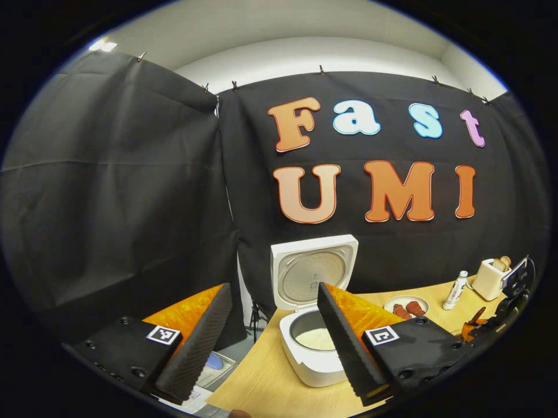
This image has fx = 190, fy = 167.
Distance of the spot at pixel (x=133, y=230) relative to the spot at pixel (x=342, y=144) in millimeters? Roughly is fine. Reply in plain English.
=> Around 889 mm.
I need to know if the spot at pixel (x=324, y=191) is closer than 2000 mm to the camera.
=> Yes
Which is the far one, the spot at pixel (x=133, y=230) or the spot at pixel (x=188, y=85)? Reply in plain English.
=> The spot at pixel (x=188, y=85) is deeper.
